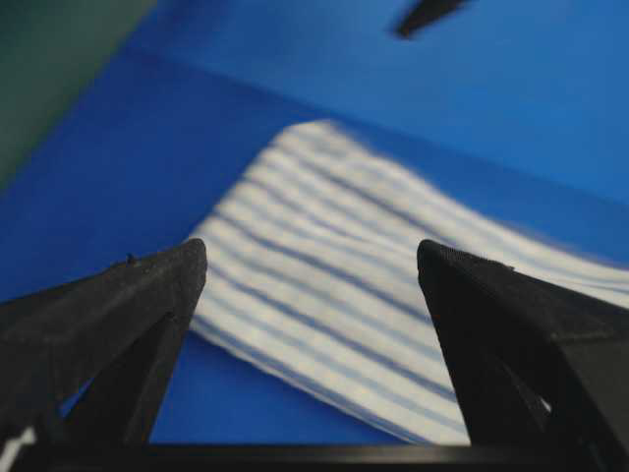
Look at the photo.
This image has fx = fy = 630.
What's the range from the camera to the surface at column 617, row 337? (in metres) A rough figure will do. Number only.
0.09
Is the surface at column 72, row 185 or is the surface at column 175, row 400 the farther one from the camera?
surface at column 72, row 185
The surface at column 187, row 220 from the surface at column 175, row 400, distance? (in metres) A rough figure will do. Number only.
0.10
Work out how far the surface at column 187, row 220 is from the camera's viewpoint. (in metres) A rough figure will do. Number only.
0.33
